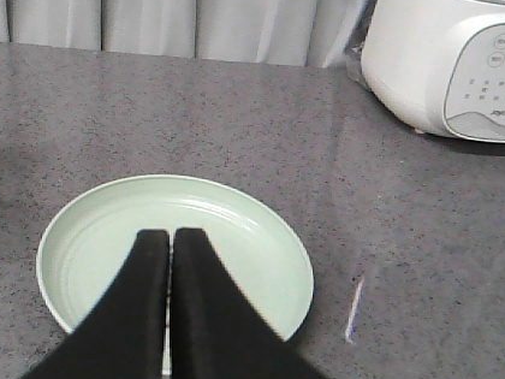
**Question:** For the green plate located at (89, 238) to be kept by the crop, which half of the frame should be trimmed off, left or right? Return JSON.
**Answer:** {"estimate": "right"}

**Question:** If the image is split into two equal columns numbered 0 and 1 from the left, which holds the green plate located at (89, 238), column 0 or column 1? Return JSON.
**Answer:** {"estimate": "column 0"}

